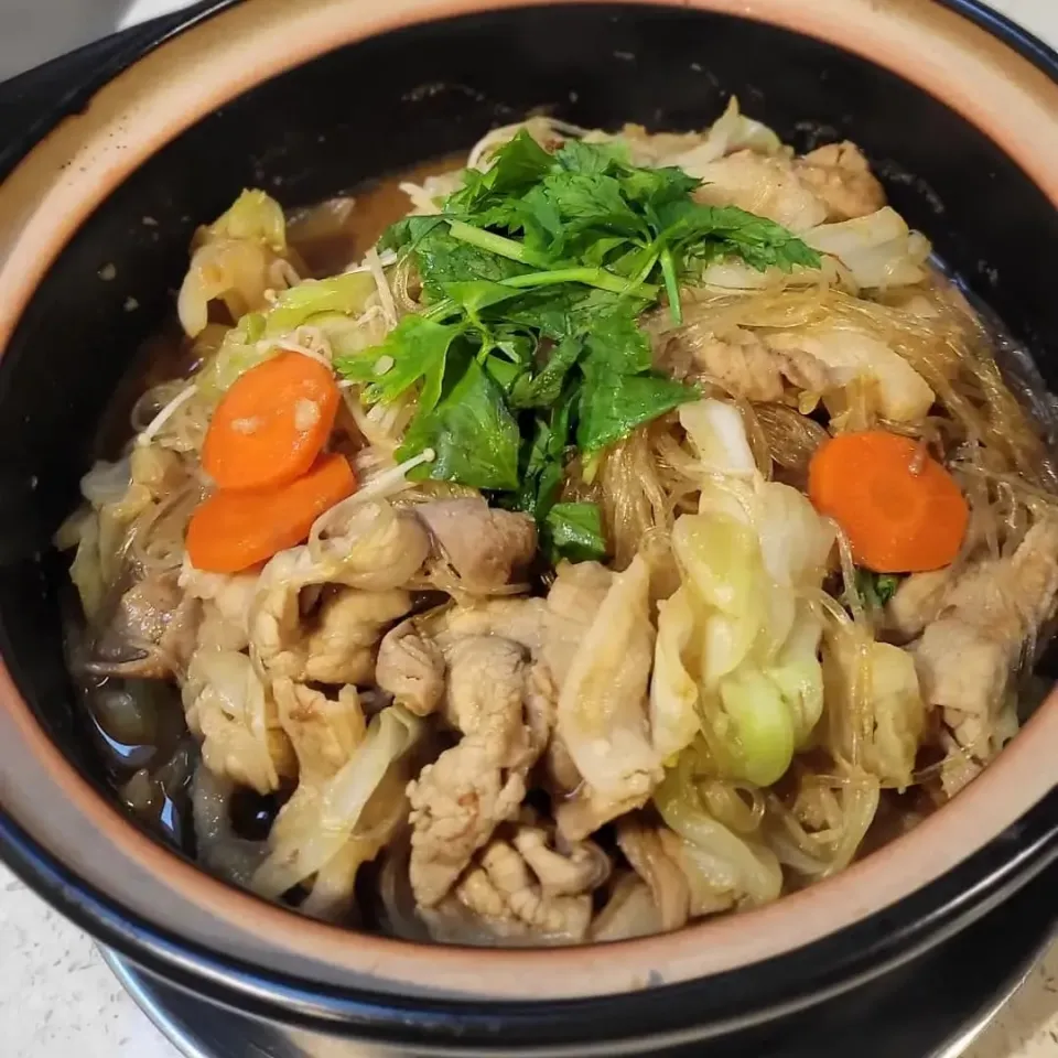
The overall length of the carrot slice at pixel (263, 518) works out to 0.036 m.
In reality, the green herb garnish at pixel (550, 320) is 0.076 m wide.
The vector from the carrot slice at pixel (263, 518) to the herb stem at pixel (584, 279) has a length of 0.079 m.
